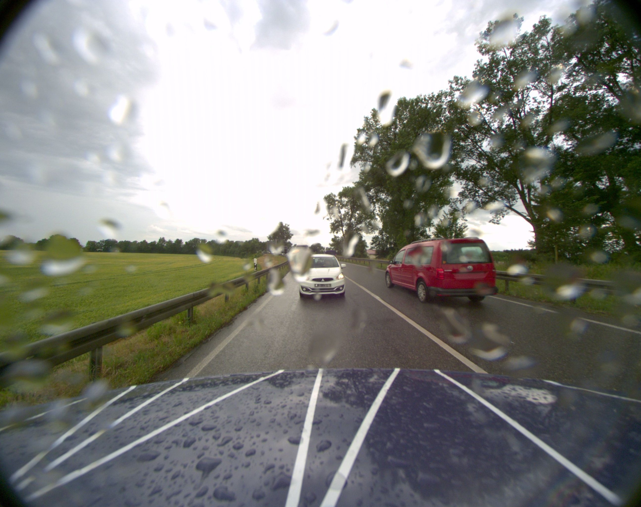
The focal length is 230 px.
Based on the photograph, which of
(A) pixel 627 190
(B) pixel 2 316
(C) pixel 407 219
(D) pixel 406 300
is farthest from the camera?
(C) pixel 407 219

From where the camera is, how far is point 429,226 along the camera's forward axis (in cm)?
6683

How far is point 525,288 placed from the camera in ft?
13.7

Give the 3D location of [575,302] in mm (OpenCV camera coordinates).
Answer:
(7247, 1338, 6442)

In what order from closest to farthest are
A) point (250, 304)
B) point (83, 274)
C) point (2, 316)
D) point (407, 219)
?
point (250, 304) → point (2, 316) → point (83, 274) → point (407, 219)

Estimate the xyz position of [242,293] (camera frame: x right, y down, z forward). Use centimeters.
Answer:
(-308, 145, 876)

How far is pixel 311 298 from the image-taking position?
8009 millimetres

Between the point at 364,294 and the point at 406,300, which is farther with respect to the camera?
the point at 364,294

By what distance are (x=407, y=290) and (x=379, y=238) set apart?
66331mm

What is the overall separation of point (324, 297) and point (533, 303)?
5.56m

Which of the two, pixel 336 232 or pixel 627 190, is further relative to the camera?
pixel 336 232

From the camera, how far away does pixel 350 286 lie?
36.5 ft

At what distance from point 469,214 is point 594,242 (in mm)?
13913

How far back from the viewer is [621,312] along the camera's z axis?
573 centimetres

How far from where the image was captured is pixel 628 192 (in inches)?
872

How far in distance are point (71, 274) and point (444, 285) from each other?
39275 mm

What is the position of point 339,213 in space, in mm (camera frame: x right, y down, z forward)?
(5814, -13535, 72363)

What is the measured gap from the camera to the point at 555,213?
1392cm

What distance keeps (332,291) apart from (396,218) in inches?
1408

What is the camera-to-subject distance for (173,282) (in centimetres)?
2118

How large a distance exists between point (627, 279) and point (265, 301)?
16904mm

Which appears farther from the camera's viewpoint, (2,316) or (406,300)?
(2,316)

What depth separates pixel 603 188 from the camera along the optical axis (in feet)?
94.8
